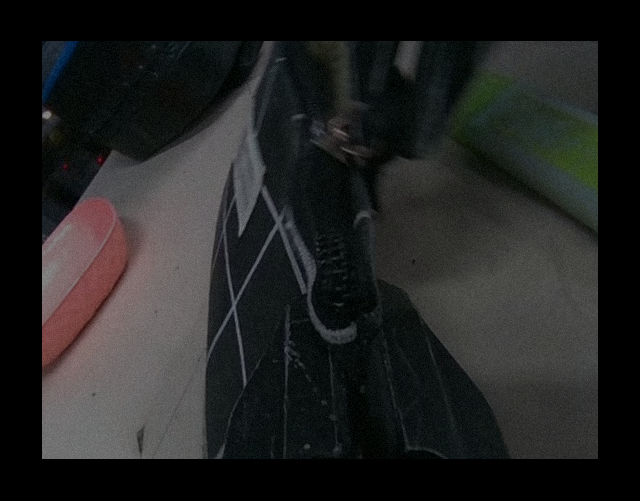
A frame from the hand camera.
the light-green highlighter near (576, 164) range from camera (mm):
138
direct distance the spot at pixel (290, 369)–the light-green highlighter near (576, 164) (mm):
110
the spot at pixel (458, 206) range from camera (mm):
170
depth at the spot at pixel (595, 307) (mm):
121
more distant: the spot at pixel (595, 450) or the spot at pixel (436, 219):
spot at pixel (436, 219)
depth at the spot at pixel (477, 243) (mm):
156
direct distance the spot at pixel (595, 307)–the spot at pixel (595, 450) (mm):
35
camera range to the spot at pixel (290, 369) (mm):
67
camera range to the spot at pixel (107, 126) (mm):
478
